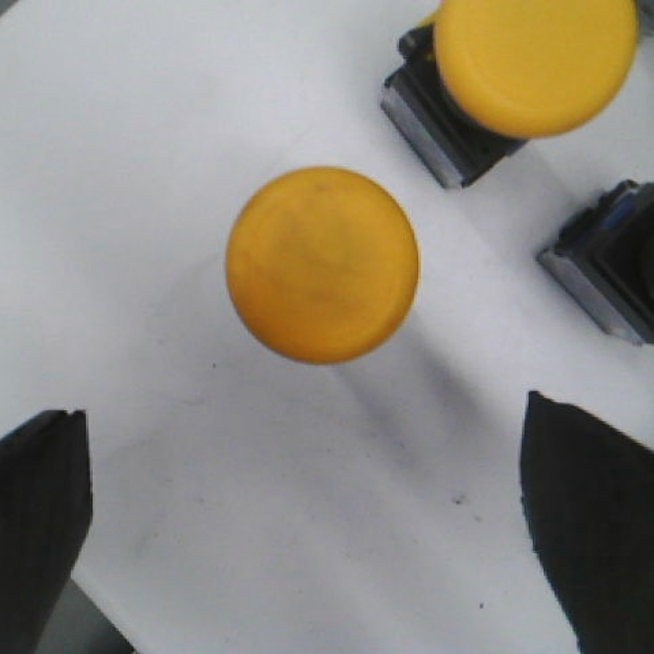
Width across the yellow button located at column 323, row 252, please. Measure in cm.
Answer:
approx. 3.8 centimeters
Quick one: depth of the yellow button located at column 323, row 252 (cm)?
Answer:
approx. 12.9 centimeters
